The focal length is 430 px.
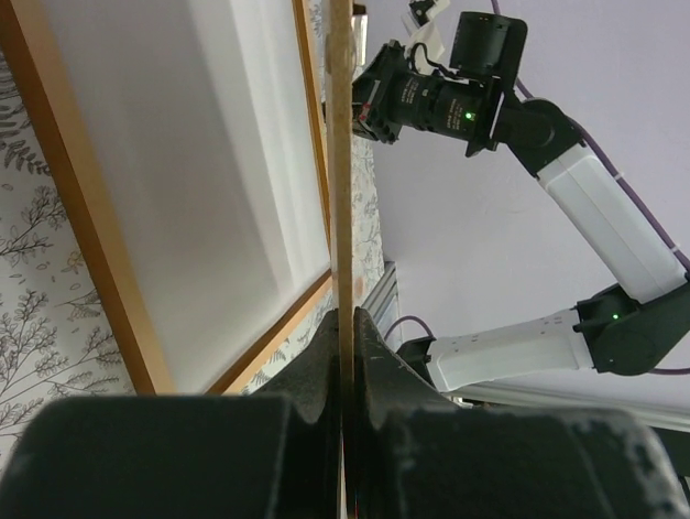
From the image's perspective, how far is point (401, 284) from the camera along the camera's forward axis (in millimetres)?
919

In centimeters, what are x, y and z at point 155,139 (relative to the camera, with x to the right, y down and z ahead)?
(-13.9, -8.8, 31.9)

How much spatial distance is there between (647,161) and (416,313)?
49.9cm

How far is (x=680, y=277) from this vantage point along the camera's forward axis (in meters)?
0.424

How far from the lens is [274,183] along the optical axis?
0.470 meters

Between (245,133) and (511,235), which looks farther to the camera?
(511,235)

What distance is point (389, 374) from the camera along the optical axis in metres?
0.088

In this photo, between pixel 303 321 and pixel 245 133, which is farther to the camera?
pixel 303 321

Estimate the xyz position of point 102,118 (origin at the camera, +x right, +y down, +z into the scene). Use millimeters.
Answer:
(-156, -91, 279)

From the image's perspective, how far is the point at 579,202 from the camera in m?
0.434

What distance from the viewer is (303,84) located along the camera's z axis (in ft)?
1.701

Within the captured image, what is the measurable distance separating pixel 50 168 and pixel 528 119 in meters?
0.400

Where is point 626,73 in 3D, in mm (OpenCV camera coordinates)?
(417, -276, 624)

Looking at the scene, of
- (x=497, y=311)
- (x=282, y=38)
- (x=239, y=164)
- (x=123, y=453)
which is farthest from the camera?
(x=497, y=311)

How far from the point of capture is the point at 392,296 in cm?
89.2

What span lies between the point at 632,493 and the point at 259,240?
434mm

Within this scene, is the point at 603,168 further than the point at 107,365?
Yes

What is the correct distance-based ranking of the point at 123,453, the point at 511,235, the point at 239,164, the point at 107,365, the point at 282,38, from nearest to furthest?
1. the point at 123,453
2. the point at 107,365
3. the point at 239,164
4. the point at 282,38
5. the point at 511,235

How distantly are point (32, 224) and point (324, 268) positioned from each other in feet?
1.247

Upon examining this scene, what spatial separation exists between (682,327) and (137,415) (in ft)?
1.743

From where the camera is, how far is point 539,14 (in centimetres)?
63.8

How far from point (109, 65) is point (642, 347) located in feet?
1.768

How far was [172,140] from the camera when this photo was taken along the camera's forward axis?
0.334 m
